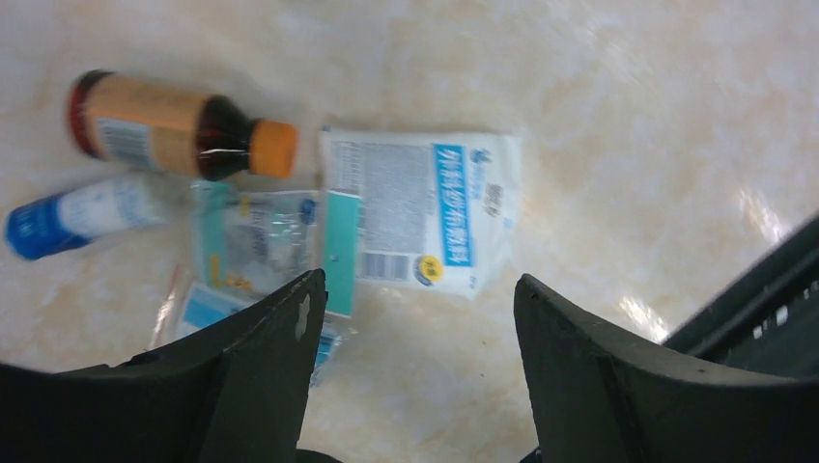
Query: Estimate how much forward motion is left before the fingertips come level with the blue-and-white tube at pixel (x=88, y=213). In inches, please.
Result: 2.6 in.
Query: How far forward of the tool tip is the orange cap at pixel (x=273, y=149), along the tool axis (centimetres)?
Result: Around 8.2 cm forward.
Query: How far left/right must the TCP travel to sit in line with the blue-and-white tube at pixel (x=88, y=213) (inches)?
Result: That's 6.8 in left.
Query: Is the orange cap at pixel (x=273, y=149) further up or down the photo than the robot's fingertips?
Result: The orange cap at pixel (x=273, y=149) is further up in the photo.
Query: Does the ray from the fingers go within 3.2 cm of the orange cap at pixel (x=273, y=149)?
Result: No
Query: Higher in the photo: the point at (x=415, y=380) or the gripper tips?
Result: In the photo, the gripper tips appear higher than the point at (x=415, y=380).
